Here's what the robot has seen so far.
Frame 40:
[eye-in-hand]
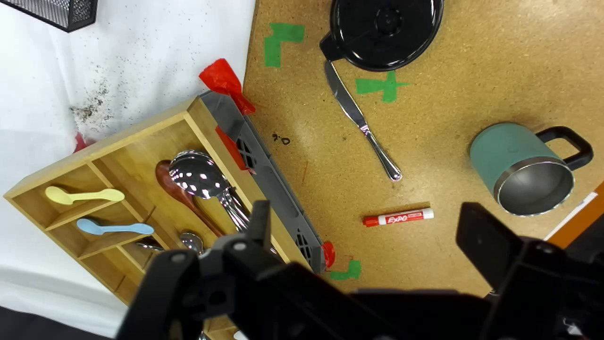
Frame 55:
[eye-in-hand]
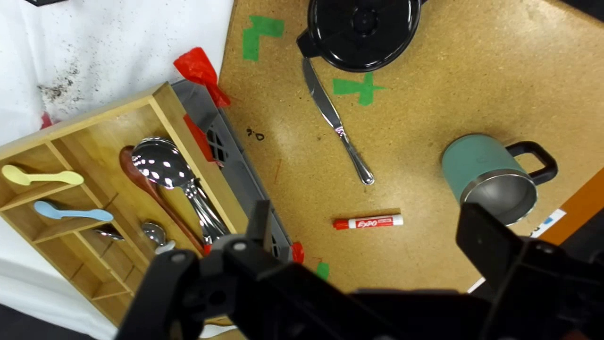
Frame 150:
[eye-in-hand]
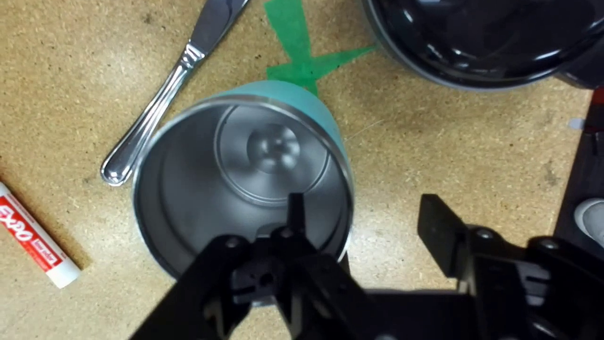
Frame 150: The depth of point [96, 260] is 300 millimetres.
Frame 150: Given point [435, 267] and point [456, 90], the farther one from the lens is point [435, 267].
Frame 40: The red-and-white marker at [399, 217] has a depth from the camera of 632 millimetres.
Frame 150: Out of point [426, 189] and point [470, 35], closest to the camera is point [470, 35].
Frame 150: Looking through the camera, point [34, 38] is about 244 millimetres away.
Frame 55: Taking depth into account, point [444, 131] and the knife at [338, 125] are 164 millimetres apart.
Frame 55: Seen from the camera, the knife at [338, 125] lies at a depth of 540 millimetres.
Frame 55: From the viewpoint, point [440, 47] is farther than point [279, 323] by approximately 369 millimetres.
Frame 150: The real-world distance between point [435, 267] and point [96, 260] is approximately 285 millimetres.
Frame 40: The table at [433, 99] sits 514 millimetres from the camera.
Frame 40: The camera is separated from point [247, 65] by 510 millimetres.
